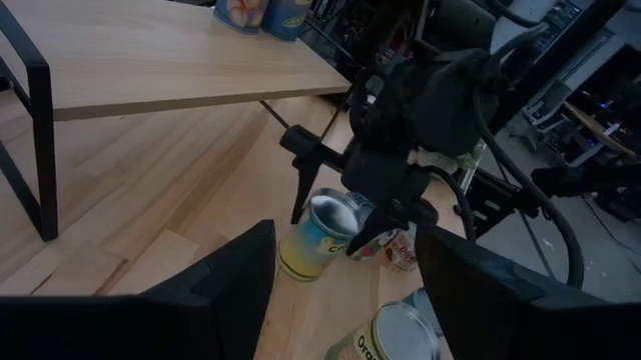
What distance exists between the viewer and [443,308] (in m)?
0.09

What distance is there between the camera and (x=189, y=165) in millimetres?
437

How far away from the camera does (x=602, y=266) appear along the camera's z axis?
3.07 metres

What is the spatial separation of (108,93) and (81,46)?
0.212ft

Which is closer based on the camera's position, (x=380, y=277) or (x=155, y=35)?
(x=155, y=35)

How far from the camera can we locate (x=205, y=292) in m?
0.06

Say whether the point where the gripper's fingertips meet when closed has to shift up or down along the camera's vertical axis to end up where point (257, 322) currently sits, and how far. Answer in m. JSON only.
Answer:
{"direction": "down", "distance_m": 0.018}

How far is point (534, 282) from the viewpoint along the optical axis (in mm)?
66

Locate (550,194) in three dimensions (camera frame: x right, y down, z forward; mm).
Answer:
(582, 30, 820)

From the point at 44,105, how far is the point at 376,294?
394 millimetres

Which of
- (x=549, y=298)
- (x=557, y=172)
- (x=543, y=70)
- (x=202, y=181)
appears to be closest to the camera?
(x=549, y=298)

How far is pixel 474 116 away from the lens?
9.39 inches

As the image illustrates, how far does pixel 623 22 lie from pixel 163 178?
18.788ft

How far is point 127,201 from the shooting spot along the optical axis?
1.173 ft

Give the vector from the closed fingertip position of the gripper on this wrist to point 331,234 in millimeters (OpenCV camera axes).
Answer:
(-1, 36, 234)

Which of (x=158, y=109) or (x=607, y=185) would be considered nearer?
(x=158, y=109)

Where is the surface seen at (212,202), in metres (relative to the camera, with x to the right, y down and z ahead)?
(-0.140, 0.025, 0.412)

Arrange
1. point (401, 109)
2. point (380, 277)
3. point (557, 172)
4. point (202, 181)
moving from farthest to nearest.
point (557, 172), point (380, 277), point (202, 181), point (401, 109)

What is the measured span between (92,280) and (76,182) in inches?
4.72

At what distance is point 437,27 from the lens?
0.29 m

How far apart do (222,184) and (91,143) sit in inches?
6.34

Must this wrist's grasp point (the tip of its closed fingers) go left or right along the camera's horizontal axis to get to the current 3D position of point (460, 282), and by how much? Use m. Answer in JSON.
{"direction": "right", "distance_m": 0.024}

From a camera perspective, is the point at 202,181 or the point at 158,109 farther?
the point at 202,181

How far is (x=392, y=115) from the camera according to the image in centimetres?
28.7

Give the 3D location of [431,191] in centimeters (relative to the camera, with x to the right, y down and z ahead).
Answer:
(23.9, 1.9, 71.3)

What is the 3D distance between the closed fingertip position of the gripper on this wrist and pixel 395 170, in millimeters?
180

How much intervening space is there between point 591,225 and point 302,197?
4.62 meters
